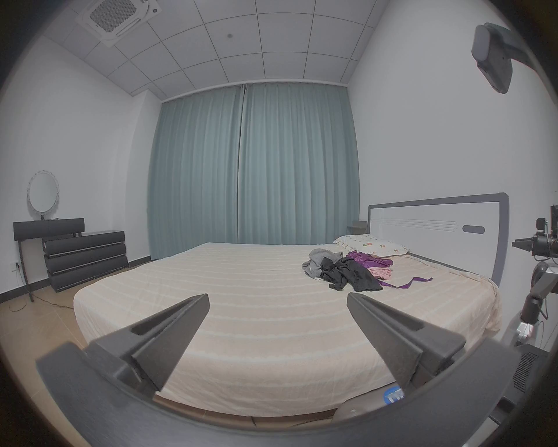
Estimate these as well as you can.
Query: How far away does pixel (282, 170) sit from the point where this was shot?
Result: approx. 1.95 m
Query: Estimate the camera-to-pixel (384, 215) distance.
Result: approx. 1.34 m
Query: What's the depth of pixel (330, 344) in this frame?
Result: approx. 0.31 m
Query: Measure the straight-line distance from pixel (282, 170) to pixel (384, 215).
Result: approx. 1.35 m
